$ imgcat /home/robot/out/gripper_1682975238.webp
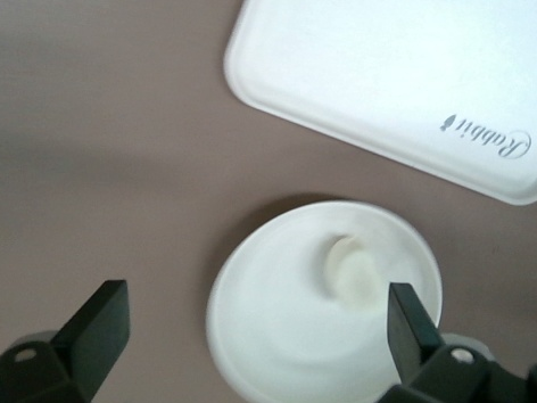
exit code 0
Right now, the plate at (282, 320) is twenty-four centimetres from the gripper tips.
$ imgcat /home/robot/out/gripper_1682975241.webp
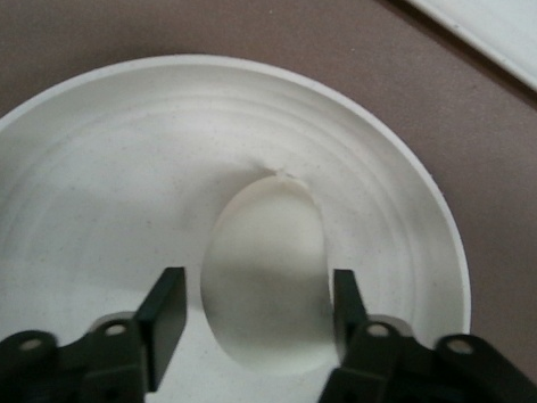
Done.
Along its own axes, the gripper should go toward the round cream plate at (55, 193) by seven centimetres left and four centimetres up.
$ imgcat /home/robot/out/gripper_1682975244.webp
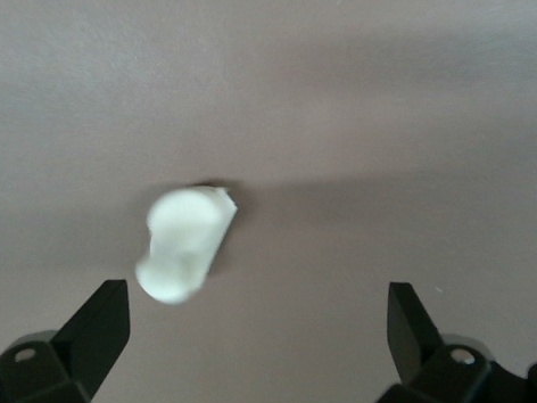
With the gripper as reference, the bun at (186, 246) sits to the left.
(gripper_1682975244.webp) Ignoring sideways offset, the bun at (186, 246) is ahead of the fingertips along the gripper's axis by nine centimetres.
